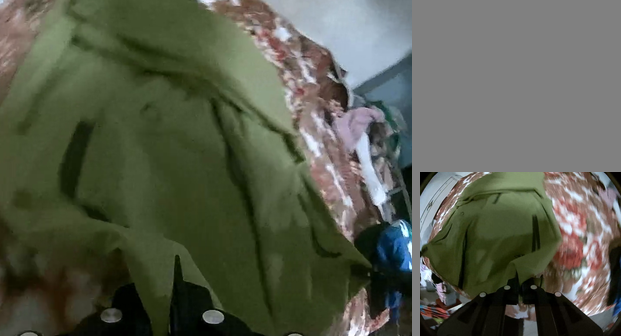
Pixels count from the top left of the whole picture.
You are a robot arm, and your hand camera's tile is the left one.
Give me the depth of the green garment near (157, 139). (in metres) Approx. 0.325 m.
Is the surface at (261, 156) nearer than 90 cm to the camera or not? Yes.
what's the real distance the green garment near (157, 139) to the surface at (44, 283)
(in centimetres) Approx. 21.3 cm.
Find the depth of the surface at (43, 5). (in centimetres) Approx. 30.8 cm.
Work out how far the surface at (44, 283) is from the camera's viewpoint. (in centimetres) Approx. 16.4 cm.
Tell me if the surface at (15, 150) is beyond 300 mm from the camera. No.
